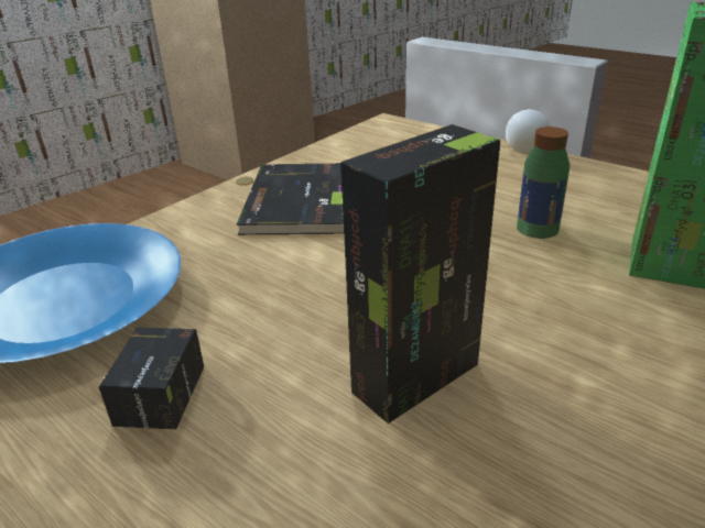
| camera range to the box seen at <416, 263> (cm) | 35 |
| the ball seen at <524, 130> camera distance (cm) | 76 |
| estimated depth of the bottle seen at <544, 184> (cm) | 58 |
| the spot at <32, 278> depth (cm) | 57 |
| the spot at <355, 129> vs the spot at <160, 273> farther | spot at <355, 129> |
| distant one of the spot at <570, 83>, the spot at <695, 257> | spot at <570, 83> |
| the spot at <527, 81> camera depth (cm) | 188 |
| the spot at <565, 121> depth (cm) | 185 |
